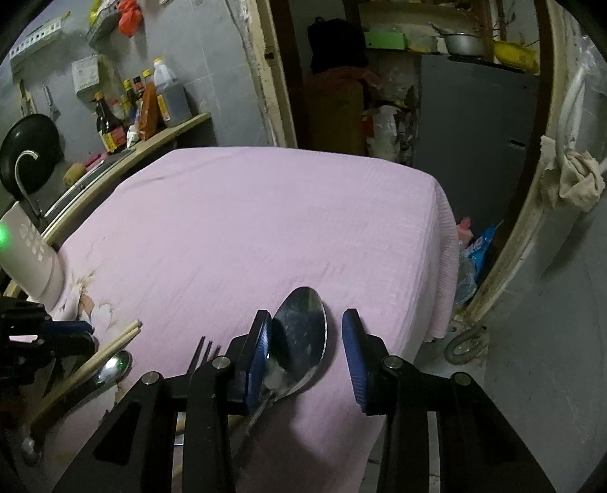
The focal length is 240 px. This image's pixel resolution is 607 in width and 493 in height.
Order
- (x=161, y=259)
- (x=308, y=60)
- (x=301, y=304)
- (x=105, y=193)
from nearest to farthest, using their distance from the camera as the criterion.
(x=301, y=304) < (x=161, y=259) < (x=105, y=193) < (x=308, y=60)

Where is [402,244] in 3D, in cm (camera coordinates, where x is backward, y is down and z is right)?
(-15.6, -0.2, 6.8)

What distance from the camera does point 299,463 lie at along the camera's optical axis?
0.07m

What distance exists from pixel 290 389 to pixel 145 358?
0.10 metres

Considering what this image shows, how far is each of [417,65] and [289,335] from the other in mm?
942

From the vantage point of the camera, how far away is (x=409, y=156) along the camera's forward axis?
4.389 feet

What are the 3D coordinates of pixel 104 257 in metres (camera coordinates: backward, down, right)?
(-0.195, 0.010, -0.216)

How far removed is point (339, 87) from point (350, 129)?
0.27 metres

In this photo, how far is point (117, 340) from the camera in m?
0.13

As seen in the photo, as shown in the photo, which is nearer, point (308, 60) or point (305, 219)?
point (305, 219)

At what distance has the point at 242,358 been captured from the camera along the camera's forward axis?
7.9 centimetres

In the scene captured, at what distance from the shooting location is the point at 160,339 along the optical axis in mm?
128

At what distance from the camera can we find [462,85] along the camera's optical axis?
20.39 inches

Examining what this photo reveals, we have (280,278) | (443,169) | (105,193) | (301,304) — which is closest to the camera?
(301,304)

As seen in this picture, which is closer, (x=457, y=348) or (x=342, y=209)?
(x=342, y=209)

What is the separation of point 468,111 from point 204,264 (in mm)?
874

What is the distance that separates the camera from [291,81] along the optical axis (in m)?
0.56

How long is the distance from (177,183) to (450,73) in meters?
0.82

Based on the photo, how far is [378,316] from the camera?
124 millimetres

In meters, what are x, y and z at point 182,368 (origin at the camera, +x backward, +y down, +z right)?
(-0.114, 0.070, -0.071)

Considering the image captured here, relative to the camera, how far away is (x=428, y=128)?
2.265ft

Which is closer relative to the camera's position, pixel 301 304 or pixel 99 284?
pixel 301 304

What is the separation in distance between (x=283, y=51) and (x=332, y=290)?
65.4 centimetres
